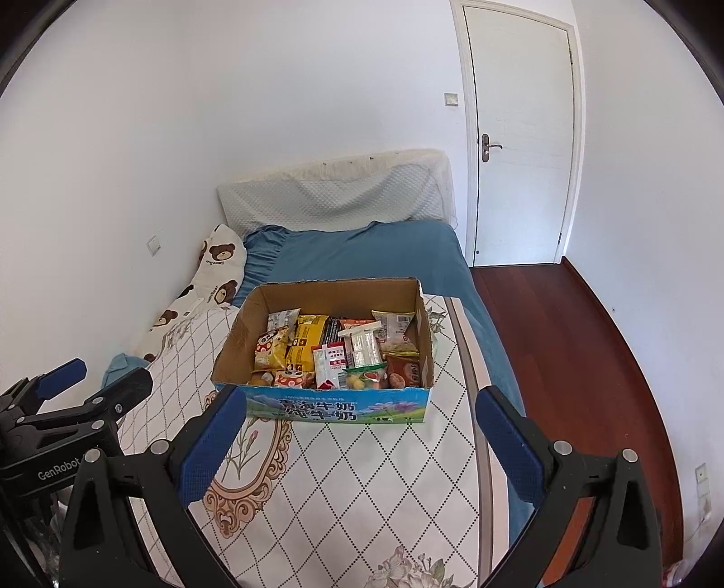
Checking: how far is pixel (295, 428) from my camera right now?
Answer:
Estimated at 1.4ft.
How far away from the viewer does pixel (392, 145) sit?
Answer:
It's about 4.7ft away.
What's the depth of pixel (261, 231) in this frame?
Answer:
Maybe 5.7ft.
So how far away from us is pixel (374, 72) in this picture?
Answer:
It's roughly 3.7ft from the lens.
